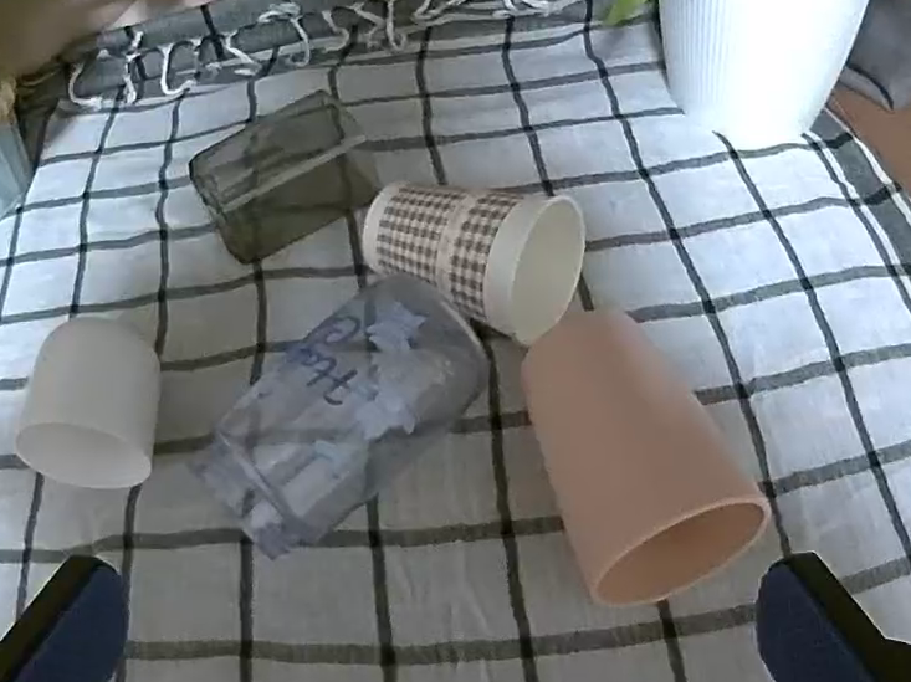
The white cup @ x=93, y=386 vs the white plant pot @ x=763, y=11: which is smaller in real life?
the white cup
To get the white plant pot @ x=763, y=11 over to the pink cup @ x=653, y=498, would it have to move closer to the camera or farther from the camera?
closer
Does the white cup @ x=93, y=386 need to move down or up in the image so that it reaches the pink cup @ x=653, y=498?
down
